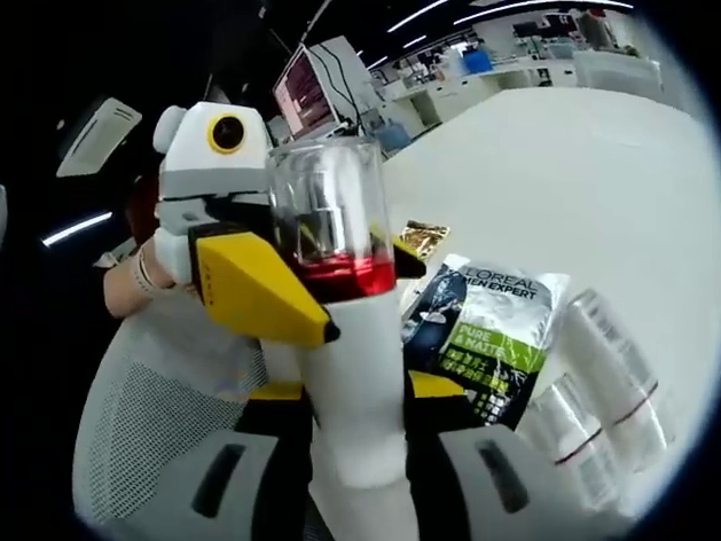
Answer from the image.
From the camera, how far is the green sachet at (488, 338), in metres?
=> Maybe 0.141 m.
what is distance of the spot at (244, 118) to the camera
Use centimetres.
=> I'd estimate 11.9 cm.
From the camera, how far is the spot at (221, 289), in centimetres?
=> That's 6.1 cm.
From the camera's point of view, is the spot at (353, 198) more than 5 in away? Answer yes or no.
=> no
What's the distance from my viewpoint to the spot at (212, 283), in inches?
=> Depth: 2.4 in.
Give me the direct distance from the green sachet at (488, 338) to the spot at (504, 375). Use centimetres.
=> Somewhere around 3.0 cm.
